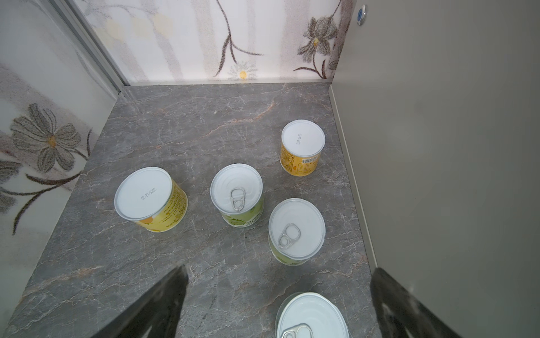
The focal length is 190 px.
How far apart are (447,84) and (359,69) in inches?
7.04

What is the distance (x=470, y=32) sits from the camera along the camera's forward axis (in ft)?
0.470

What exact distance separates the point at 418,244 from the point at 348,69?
0.989ft

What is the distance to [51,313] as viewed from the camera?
0.244 metres

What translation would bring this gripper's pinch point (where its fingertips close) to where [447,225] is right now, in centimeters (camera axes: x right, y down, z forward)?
(15.0, -0.3, 7.0)

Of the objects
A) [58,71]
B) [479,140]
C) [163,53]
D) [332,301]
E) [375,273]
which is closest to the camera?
[375,273]

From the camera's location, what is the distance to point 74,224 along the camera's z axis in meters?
0.298

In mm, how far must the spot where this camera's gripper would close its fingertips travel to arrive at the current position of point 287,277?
205

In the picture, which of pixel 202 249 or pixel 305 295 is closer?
pixel 305 295

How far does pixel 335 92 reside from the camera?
434mm

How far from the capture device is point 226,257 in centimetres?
28.3

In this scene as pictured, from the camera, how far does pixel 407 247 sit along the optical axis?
21.1 centimetres

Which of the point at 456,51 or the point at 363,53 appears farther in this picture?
the point at 363,53

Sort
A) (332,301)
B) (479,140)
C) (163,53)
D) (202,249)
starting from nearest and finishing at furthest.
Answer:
1. (479,140)
2. (332,301)
3. (202,249)
4. (163,53)

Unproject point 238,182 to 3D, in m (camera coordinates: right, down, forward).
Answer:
(-0.055, 0.022, 0.277)

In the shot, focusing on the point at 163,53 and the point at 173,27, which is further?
the point at 163,53

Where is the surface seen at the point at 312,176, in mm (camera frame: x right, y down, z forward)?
(68, 16, 357)

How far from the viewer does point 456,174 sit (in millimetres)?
155

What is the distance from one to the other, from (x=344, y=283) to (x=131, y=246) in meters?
0.321

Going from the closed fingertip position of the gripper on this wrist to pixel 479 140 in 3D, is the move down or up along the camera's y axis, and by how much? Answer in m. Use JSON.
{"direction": "up", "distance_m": 0.069}

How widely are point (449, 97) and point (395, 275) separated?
0.634 feet

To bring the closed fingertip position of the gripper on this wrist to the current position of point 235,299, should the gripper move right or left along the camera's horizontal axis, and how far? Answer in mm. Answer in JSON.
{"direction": "left", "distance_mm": 55}

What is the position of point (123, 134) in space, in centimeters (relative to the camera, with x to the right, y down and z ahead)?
(-31.6, -6.2, 38.8)

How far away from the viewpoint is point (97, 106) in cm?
43.3

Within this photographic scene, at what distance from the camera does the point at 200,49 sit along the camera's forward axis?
452mm

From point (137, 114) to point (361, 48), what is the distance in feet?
1.531

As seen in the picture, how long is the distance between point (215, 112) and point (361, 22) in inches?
12.67
